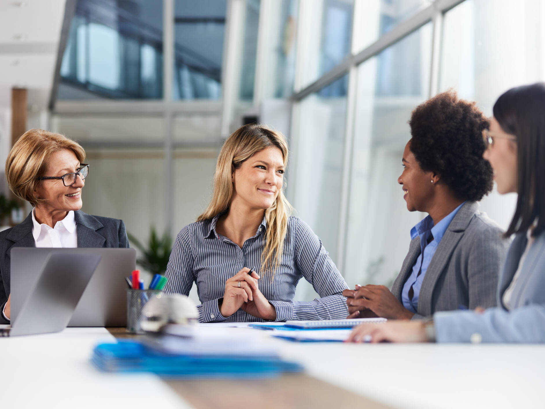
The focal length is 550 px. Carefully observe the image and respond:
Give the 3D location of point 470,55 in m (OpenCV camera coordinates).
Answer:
(1.11, -0.84, 3.08)

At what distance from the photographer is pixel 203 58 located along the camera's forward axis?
30.5ft

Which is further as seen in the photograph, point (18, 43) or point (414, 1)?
point (18, 43)

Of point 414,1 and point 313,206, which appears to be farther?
point 313,206

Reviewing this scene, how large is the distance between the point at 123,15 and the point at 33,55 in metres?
2.65

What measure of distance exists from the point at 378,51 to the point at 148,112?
573 cm

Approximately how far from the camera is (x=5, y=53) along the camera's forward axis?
6.56 metres

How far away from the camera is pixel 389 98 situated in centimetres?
418

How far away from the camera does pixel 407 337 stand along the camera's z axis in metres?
1.19

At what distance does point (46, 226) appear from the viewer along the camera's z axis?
2.44 metres

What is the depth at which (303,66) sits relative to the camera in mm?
6461

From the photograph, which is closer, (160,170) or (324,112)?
(324,112)

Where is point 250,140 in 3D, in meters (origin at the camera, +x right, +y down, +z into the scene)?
(-0.10, -0.31, 2.61)

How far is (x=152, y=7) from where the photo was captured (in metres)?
9.14

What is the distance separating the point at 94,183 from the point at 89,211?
47cm

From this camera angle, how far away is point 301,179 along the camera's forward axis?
21.2 feet

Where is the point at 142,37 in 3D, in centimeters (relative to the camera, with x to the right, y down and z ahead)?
(-218, -279, 915)

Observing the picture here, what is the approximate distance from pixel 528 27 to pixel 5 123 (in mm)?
6980

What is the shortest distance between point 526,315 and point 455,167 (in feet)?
2.84

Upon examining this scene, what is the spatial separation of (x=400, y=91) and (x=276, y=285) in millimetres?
2161

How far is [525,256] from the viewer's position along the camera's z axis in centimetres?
137

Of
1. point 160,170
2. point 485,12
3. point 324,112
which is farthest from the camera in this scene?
point 160,170

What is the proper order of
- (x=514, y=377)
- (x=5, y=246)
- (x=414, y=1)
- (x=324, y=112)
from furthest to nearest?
(x=324, y=112), (x=414, y=1), (x=5, y=246), (x=514, y=377)
